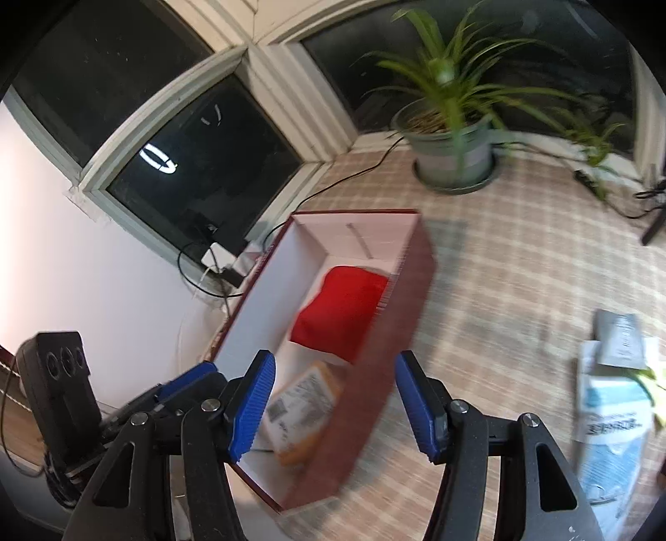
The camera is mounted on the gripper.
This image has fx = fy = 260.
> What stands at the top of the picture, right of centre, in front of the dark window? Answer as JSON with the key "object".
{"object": "potted plant"}
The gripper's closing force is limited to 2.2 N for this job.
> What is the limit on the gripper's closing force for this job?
The closing force is limited to 2.2 N.
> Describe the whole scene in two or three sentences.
A robot gripper with blue-tipped jaws hovers over a surface with a checked covering, where an open dark red box holds a red item and a packet. A potted plant with long green leaves stands near the windows at the back, and some packets lie on the right. It looks dark outside the windows.
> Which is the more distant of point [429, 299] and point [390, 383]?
point [429, 299]
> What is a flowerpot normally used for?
Holding soil and growing plants
